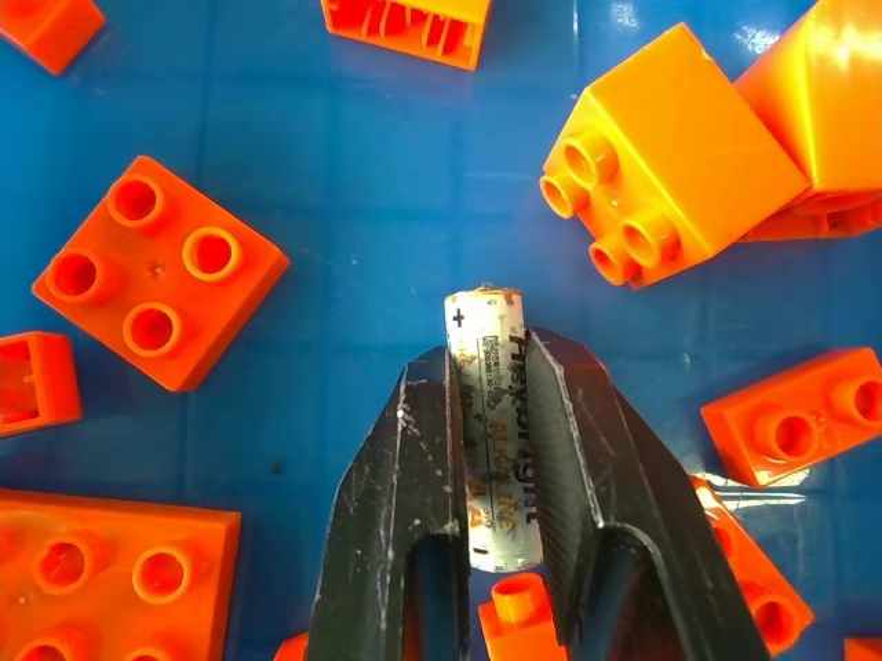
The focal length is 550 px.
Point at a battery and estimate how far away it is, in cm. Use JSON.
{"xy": [492, 427], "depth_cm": 9.6}
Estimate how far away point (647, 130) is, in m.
0.082
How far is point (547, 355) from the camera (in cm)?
8.6
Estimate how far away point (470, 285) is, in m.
0.107
